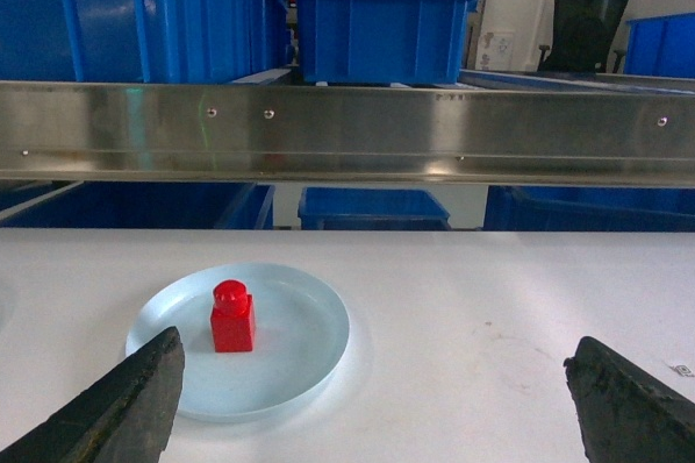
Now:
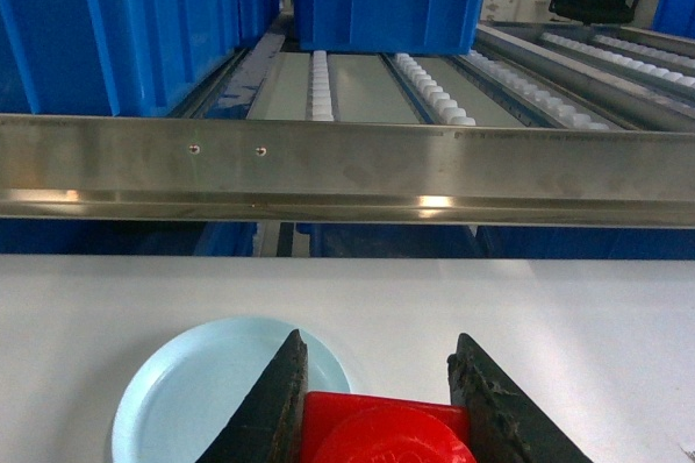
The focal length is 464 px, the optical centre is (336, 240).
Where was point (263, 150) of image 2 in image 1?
[271, 113]
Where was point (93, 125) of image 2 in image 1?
[125, 90]
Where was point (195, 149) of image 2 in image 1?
[212, 112]
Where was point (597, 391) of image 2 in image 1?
[582, 322]
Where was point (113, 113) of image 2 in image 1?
[145, 80]
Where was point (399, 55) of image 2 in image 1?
[392, 84]
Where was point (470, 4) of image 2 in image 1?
[453, 39]
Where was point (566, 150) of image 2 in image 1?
[533, 110]
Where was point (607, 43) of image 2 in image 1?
[584, 83]
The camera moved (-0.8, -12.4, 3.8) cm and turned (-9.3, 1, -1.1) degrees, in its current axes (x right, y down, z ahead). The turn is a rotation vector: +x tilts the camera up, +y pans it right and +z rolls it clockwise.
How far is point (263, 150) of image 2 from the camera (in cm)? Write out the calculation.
Same point in image 1: (271, 113)
Lens distortion: small
Without the rotation = (271, 113) rotated by (9.3, -1, 1.1) degrees = (262, 26)
Disparity in y = 26 − 150 = -124 px
Pixels from centre = 26 − 240 = -214 px
Depth = (focal length × move down − pixels from centre × move ahead) / disparity = (464 × (-12.4) − (-214) × 3.8) / (-124) = (-5753.6 − (-813.2)) / (-124) = -4940.4 / (-124) = 39.8 cm
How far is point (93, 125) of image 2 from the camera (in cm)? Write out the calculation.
Same point in image 1: (125, 90)
Lens distortion: small
Without the rotation = (125, 90) rotated by (9.3, -1, 1.1) degrees = (104, -5)
Disparity in y = -5 − 125 = -130 px
Pixels from centre = -5 − 240 = -245 px
Depth = (focal length × move down − pixels from centre × move ahead) / disparity = (464 × (-12.4) − (-245) × 3.8) / (-130) = (-5753.6 − (-931)) / (-130) = -4822.6 / (-130) = 37.1 cm
